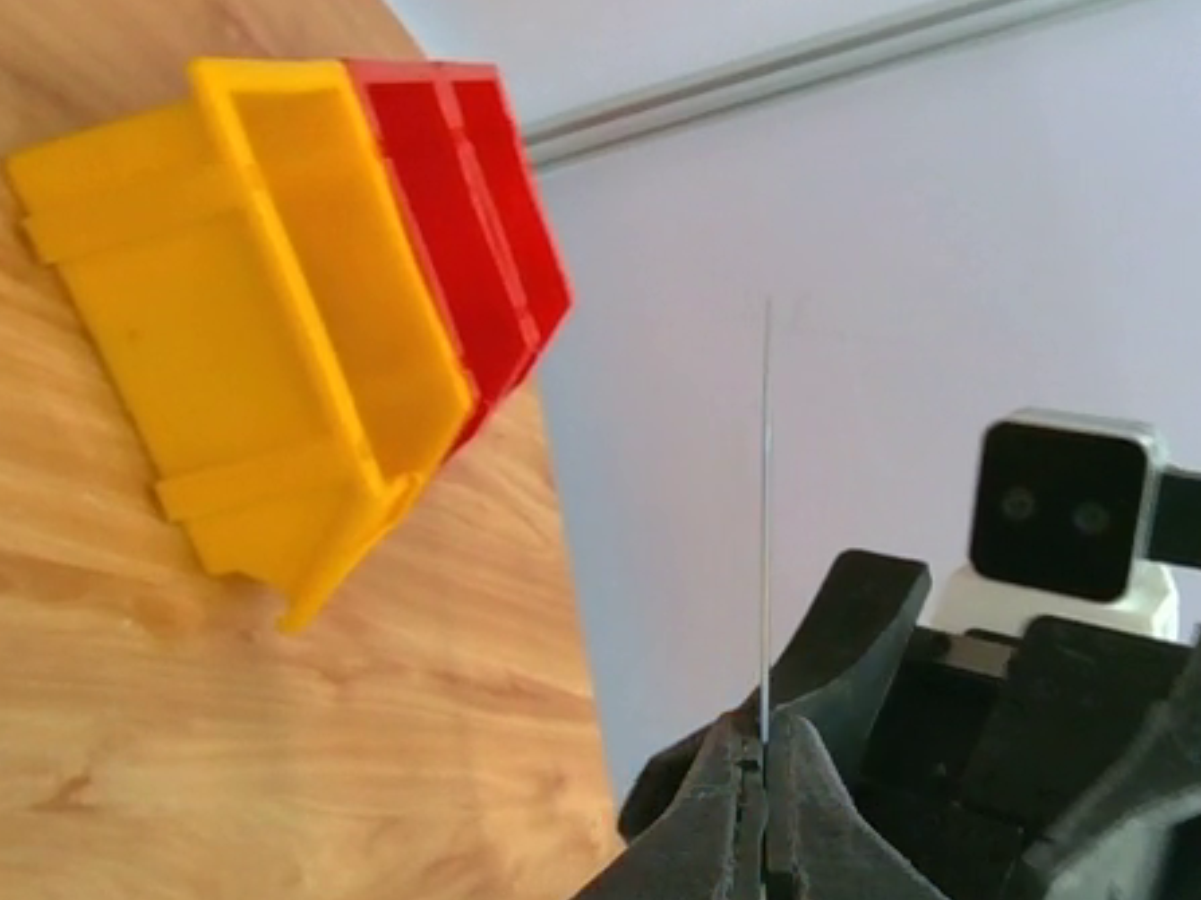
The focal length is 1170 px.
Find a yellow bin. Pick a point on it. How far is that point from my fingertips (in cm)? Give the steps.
Where the fingertips would meet: pixel (761, 736), depth ≈ 14.9 cm
Yellow bin: pixel (218, 232), depth ≈ 35.5 cm
Forward = object depth − fingertip depth = 35.5 − 14.9 = 20.6 cm
Right of the fingertips ≈ -16.9 cm
Down from the fingertips ≈ -13.1 cm
Total distance = √(forward² + right² + down²) = √(20.6² + (-16.9)² + (-13.1)²) = 29.7 cm
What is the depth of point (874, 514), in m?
0.867
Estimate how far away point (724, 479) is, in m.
0.890
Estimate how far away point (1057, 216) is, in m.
0.882
